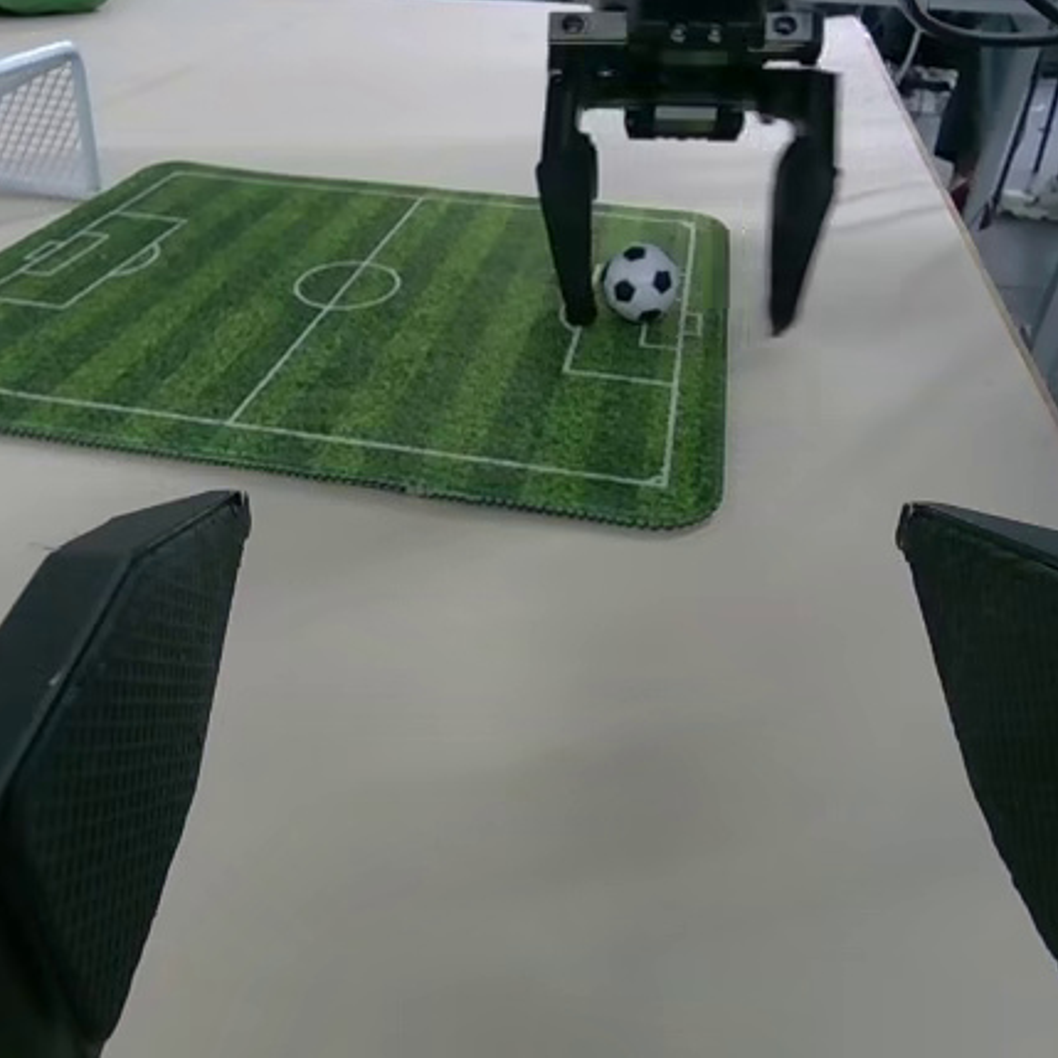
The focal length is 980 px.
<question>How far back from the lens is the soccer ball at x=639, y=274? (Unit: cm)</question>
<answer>About 28.9 cm from the camera.</answer>
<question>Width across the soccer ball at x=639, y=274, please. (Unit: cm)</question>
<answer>Around 2.3 cm, I'd say.</answer>
